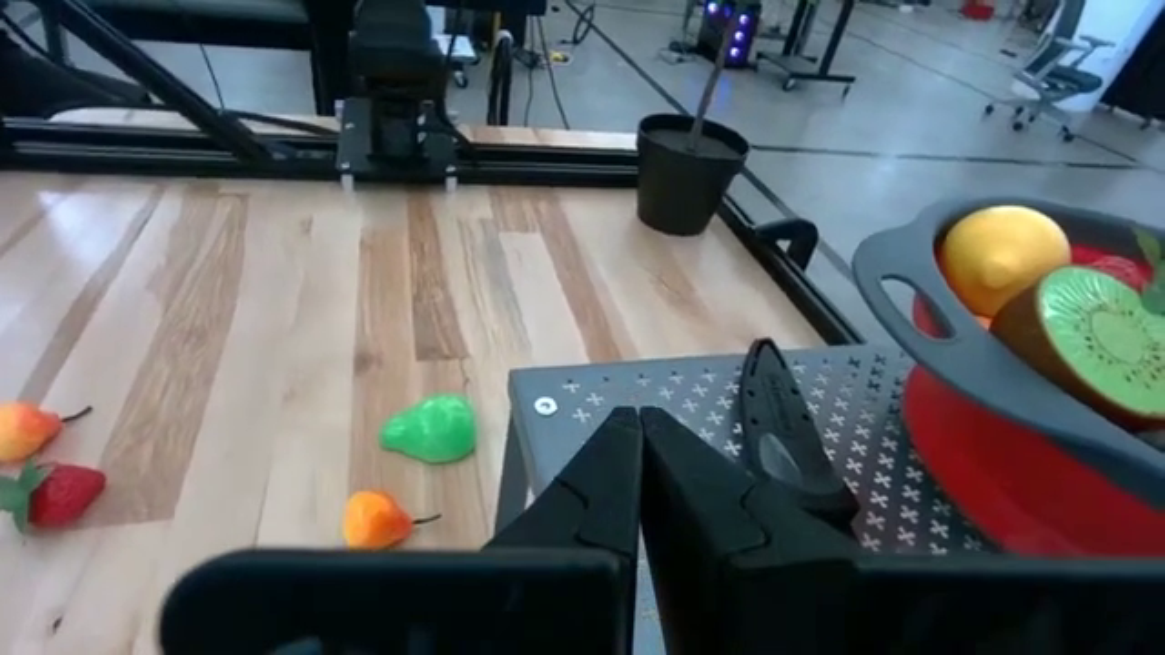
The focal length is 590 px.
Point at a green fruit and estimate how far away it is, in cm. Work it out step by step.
Location: (430, 433)
Endpoints: (381, 429), (476, 429)
Apparent span = 476 - 381 = 95 px
True span ≈ 6.0 cm
Depth = focal length * true span / apparent span = 590 * 6.0 / 95 = 37.3 cm
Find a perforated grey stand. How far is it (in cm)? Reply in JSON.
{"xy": [850, 375], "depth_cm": 28.2}
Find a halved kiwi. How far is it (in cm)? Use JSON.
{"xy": [1082, 328], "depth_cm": 16.5}
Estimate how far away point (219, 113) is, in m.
0.566
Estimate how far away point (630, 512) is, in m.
0.067
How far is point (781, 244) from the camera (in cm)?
64.9
